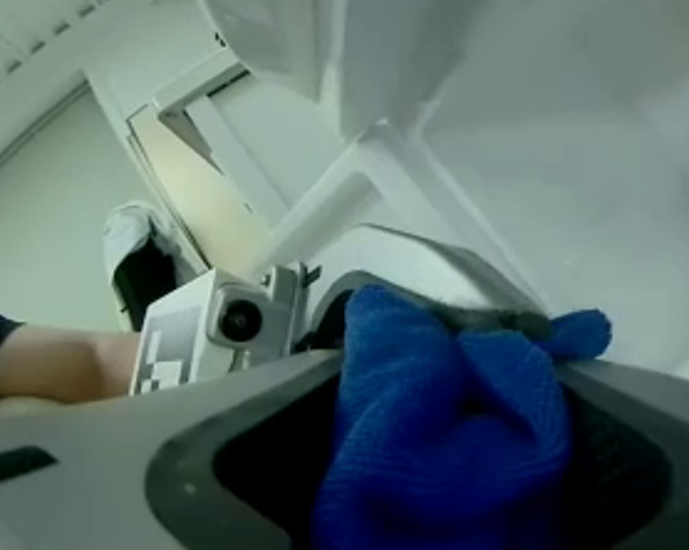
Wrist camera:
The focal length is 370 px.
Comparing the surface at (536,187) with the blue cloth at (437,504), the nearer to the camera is the blue cloth at (437,504).
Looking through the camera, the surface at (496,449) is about eight centimetres away.
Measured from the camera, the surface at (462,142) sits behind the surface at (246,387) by fifteen centimetres.
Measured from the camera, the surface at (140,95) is two hundred forty centimetres away.
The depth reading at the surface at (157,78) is two hundred forty-one centimetres.
